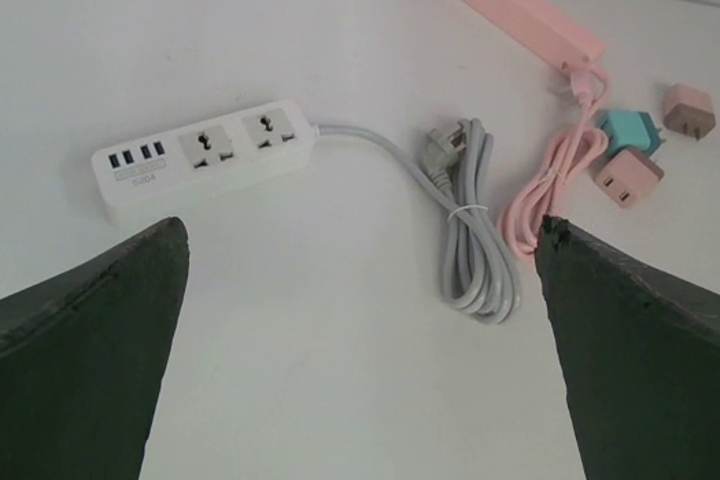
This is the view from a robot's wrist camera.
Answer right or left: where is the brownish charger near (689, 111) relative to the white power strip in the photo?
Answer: Right.
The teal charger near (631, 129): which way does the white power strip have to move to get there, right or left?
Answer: Right.
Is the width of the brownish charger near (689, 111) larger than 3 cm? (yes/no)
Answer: Yes.
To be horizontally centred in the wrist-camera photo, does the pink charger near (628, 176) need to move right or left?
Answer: Left.
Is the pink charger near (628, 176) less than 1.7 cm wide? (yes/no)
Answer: No.
